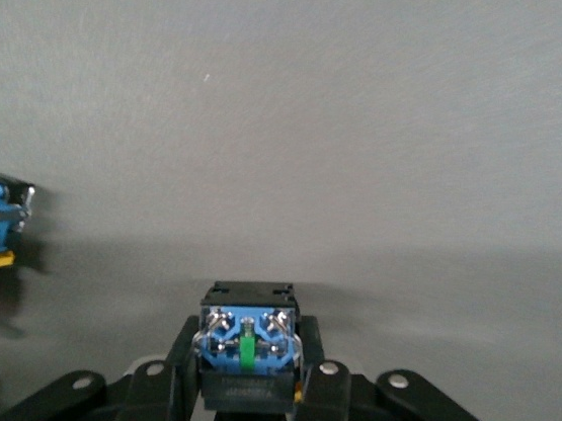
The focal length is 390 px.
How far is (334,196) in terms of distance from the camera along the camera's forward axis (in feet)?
0.593

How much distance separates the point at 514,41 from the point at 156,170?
0.171 meters

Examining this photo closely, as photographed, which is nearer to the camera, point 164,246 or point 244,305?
point 244,305

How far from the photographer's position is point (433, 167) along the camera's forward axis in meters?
0.179

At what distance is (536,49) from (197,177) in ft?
0.527

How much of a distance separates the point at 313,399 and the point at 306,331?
47 millimetres

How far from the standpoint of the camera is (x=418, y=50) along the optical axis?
174mm

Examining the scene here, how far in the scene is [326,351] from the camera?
0.189 meters

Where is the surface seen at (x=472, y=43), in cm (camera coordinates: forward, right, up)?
(17.3, 8.4, 7.4)

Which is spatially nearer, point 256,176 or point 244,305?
point 244,305

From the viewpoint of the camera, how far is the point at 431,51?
0.570 feet

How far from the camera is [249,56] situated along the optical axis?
17.6 centimetres

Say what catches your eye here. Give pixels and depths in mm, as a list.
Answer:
- black-blue button (247, 346): 134 mm

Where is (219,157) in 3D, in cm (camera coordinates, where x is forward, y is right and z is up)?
(18.1, -2.9, 2.5)

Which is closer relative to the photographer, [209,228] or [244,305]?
[244,305]

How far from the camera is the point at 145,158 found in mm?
182

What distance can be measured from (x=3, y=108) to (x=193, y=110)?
0.093 m

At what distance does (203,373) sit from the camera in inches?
5.28
